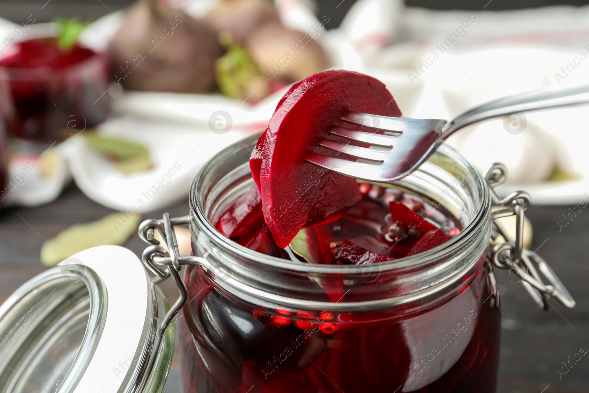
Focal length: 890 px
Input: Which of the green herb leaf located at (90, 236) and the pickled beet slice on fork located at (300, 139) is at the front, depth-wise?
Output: The pickled beet slice on fork
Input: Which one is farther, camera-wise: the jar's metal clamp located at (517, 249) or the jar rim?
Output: The jar's metal clamp
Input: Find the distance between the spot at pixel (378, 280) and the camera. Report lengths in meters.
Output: ~0.247 metres
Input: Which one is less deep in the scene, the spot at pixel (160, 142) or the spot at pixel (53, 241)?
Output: The spot at pixel (53, 241)
